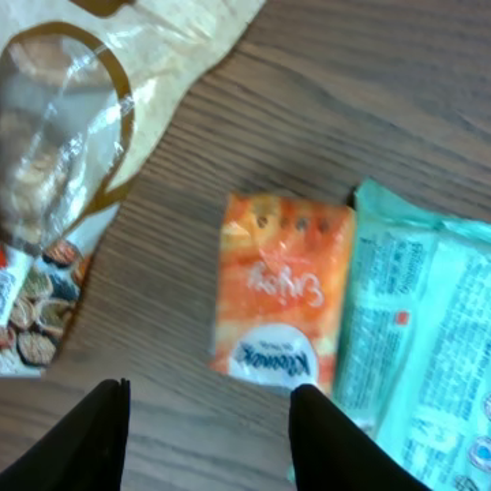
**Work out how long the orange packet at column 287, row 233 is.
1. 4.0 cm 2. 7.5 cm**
2

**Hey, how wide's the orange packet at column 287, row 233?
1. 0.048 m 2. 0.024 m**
1

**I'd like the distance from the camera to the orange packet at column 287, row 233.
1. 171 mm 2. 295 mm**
1

